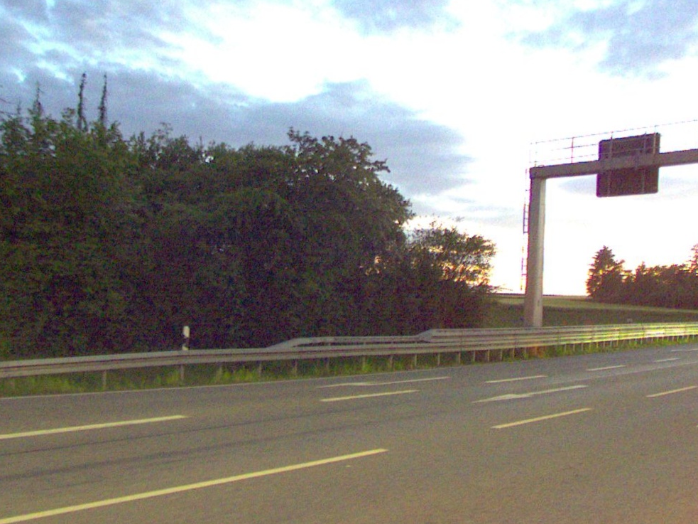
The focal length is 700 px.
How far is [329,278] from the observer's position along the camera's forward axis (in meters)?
24.8

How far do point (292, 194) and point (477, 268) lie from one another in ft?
35.4

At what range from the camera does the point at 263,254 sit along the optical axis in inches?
888

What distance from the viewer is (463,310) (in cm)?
3156

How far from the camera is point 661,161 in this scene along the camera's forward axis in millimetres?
29087

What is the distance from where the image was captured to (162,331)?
65.5ft

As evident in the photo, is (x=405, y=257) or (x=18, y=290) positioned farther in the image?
(x=405, y=257)

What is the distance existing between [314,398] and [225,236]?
34.7 feet

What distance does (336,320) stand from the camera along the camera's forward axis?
2525 centimetres

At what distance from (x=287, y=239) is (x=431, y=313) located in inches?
343

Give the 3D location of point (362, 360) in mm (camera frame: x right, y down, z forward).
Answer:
(362, 2795, 20923)

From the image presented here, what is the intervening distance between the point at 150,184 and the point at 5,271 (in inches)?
314

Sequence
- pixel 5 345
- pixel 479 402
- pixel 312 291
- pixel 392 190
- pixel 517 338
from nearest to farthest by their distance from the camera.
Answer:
pixel 479 402 → pixel 5 345 → pixel 312 291 → pixel 517 338 → pixel 392 190

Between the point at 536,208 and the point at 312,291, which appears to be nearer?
the point at 312,291

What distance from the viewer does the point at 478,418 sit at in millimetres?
10532

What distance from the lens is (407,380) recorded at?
55.7 ft

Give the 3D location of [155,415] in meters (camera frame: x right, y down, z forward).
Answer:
(-2.82, 2.17, 9.96)

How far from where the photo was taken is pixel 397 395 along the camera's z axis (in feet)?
44.0

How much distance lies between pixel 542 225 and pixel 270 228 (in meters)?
12.9

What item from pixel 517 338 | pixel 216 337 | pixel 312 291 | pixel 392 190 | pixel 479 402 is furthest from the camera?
pixel 392 190

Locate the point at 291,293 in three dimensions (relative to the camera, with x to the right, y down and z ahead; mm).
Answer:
(-1961, 1005, 23790)

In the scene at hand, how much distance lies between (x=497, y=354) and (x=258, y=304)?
1129cm

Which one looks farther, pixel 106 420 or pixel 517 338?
pixel 517 338
